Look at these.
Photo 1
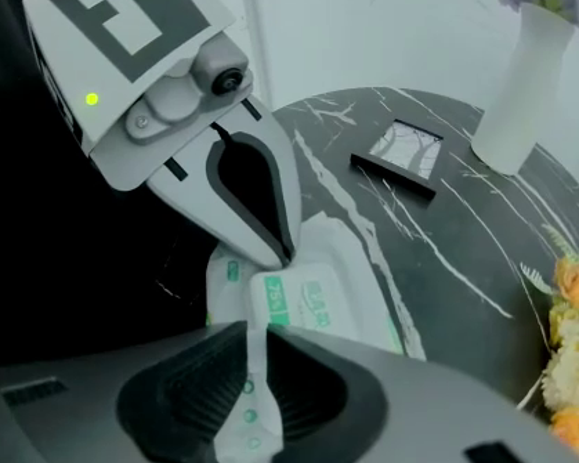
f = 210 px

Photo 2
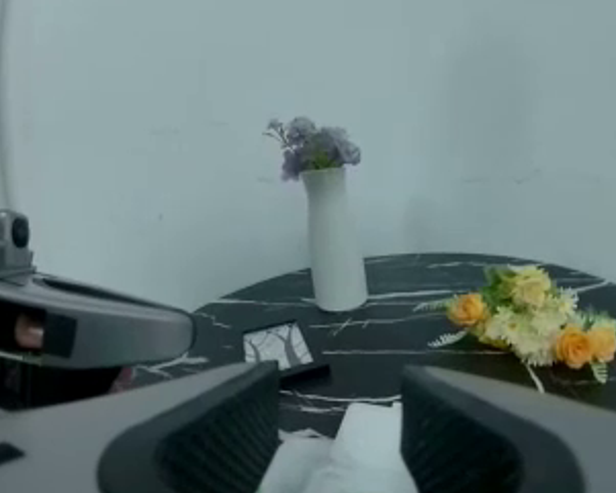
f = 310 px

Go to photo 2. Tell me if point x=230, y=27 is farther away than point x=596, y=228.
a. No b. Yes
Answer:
b
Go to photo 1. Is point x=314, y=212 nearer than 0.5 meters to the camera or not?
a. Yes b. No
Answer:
a
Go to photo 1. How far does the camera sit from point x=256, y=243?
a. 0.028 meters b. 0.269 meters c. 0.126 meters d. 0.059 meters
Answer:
c
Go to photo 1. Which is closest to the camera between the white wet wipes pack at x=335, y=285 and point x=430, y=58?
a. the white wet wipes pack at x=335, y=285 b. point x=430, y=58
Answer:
a
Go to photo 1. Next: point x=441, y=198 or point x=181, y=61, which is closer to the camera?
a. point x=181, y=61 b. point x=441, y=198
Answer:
a
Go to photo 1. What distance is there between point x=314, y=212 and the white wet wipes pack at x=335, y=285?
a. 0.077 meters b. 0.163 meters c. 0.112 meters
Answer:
c
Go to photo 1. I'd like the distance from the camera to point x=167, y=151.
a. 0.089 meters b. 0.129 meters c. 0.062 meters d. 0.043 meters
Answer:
a
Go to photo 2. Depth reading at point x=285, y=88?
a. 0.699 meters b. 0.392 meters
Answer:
a
